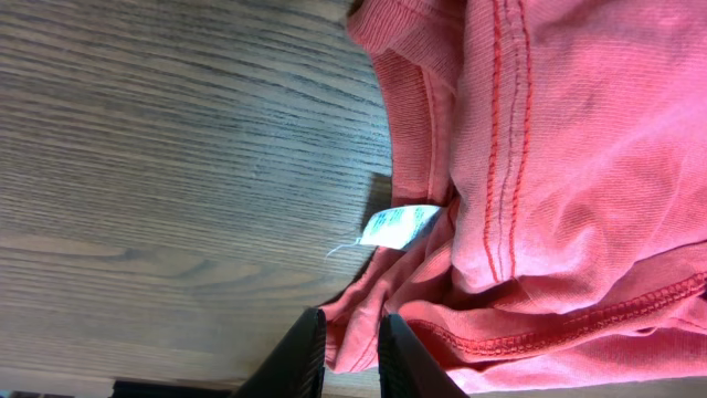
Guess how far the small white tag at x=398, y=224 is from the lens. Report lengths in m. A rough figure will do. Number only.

0.15

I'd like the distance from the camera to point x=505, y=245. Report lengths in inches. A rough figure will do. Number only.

4

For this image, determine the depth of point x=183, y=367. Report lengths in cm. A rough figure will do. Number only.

29

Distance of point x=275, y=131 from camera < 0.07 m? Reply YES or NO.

NO.

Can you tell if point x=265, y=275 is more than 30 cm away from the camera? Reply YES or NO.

NO.

